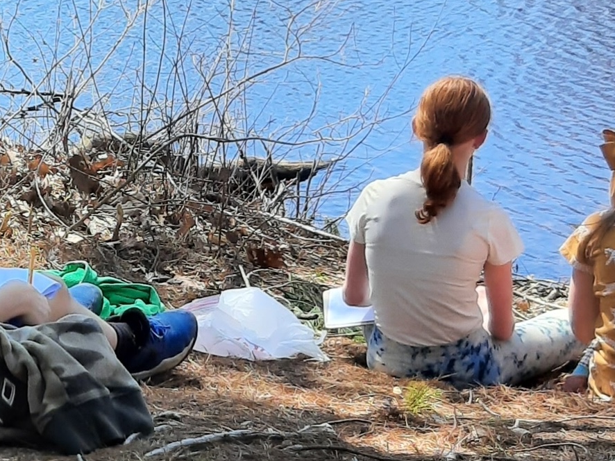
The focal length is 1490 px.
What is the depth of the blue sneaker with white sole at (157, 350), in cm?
356.1
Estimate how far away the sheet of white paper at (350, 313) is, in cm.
452.3
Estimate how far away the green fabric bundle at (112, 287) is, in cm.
413.3
